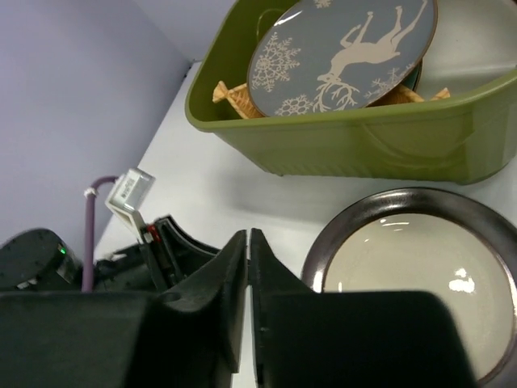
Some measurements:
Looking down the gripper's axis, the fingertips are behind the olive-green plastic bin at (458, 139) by 124 millimetres.
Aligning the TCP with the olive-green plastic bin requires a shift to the right.
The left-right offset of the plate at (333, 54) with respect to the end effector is 90 millimetres right.
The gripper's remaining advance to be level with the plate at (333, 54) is 276 millimetres.
